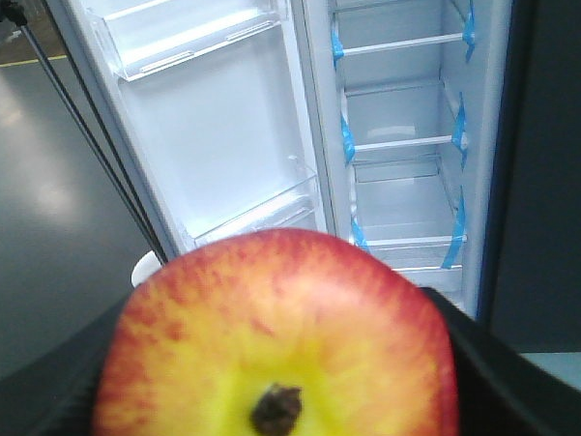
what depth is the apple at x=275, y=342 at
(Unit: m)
0.079 metres.
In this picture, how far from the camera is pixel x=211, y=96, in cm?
78.1 centimetres.
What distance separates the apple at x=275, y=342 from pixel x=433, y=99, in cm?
143.3 centimetres.
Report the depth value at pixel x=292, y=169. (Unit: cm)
94.3 centimetres.
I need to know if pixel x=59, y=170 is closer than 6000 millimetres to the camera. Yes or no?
Yes.
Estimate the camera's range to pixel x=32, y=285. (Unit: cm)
198.6 centimetres.
